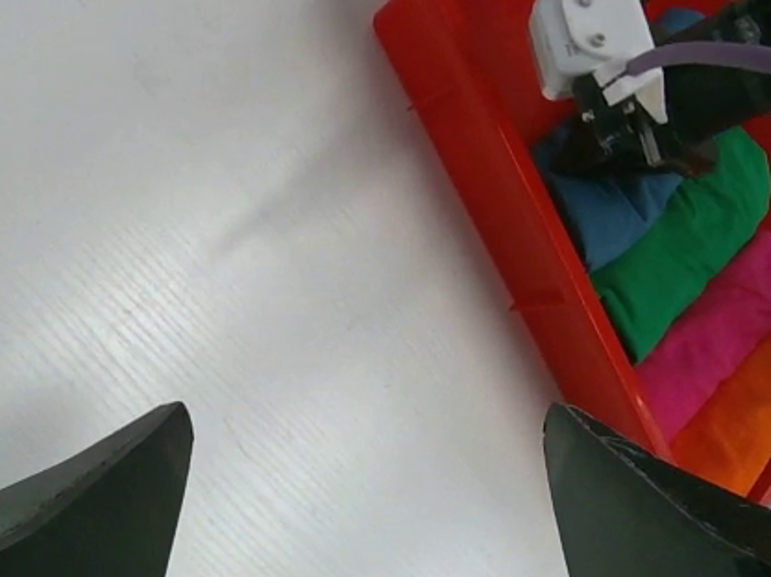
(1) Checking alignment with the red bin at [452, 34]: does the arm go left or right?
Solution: right
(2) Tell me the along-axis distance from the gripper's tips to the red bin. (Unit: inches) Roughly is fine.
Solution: 11in
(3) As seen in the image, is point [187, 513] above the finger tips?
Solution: no
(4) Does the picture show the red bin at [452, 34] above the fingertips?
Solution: yes
